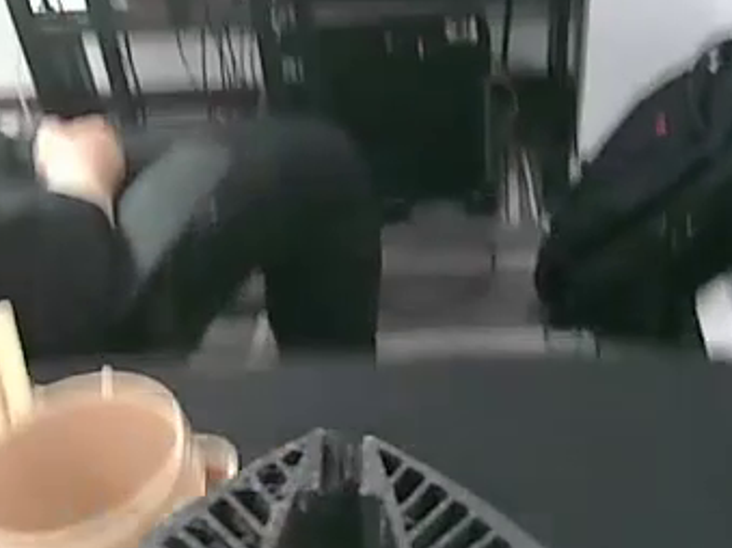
Please estimate how far the table near (674, 501) lies from point (59, 165). (Unit: mm) 599 millimeters
Please estimate how far point (31, 292) lies from point (204, 195). (Unit: mm) 212 millimeters
Please estimate how far point (223, 428) lies from point (540, 462). (Unit: mm) 174 millimeters
